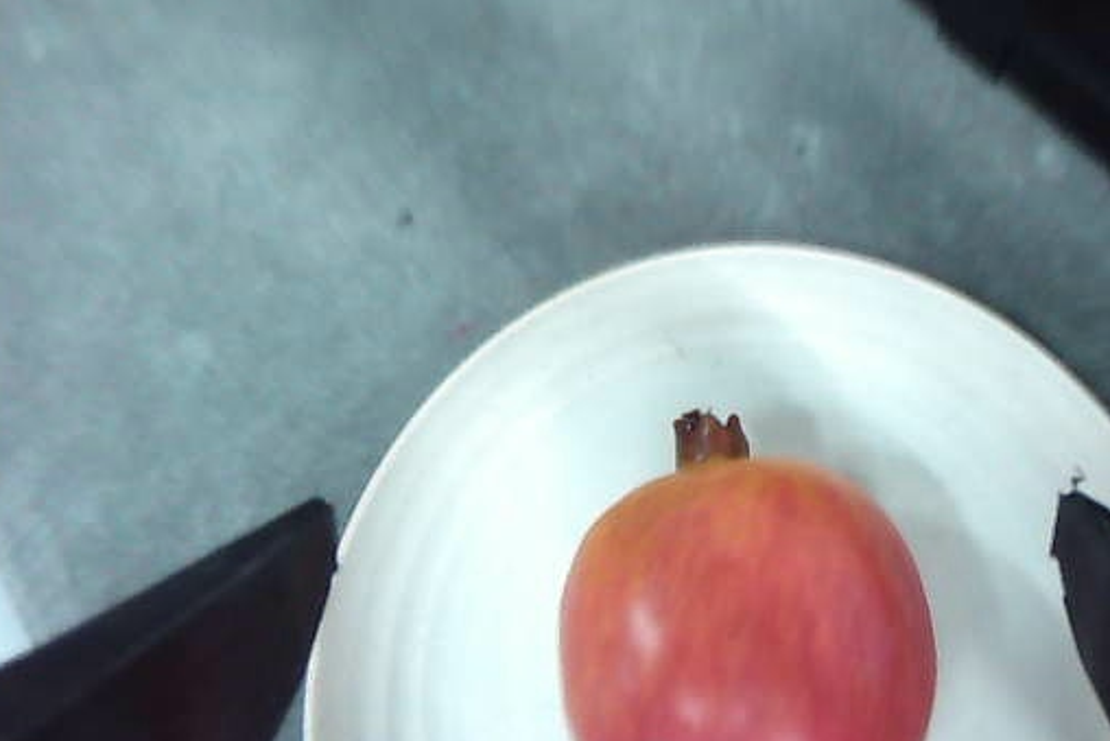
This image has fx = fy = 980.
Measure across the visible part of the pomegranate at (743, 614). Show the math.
Actual size ≈ 7.0 cm
Opposite edges: (560, 614), (929, 614)
Apparent size = 929 − 560 = 369 px
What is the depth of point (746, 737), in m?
0.16
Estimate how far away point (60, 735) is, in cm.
7.5
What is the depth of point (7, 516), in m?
0.29
